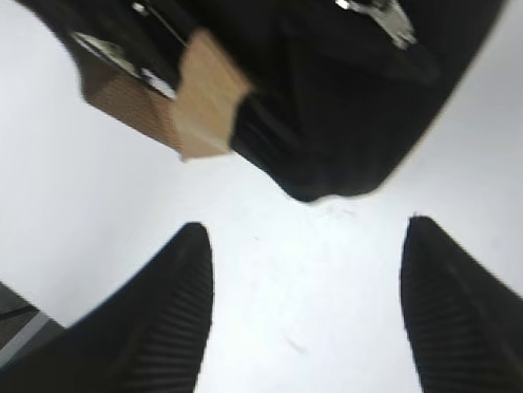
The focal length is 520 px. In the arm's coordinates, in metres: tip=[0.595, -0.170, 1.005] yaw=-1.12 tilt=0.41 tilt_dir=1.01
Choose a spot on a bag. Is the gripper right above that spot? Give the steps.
Bag: at (353, 22)
Spot straight below the gripper: (377, 165)
Error right in the picture: about -0.012 m
Error up in the picture: about 0.086 m
Picture right, in the arm's axes = (cos(yaw), sin(yaw)) = (cos(-1.12), sin(-1.12)) = (0.436, -0.900)
Picture up, in the arm's axes = (-sin(yaw), cos(yaw)) = (0.900, 0.436)
Move = error right * picture right + error up * picture up = -0.012 * (0.436, -0.900) + 0.086 * (0.900, 0.436) = (0.072, 0.048) m
New position = tip + move = (0.595, -0.170) + (0.072, 0.048) = (0.667, -0.122) m
Length of the move = sqrt(0.072^2 + 0.048^2) = 0.087 m
Lined up (within 0.02 m)? 0.087 >= 0.02, so no
